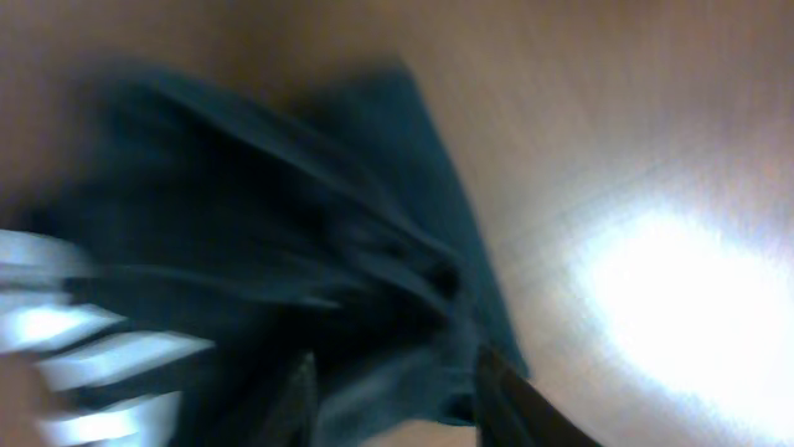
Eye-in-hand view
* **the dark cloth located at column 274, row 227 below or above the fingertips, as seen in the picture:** above
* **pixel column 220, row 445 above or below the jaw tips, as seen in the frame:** below
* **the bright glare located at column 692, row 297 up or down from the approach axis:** down
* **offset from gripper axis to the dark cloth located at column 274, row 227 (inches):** left by 3, down by 1
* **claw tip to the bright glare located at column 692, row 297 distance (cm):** 24
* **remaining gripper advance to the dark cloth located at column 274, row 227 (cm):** 13
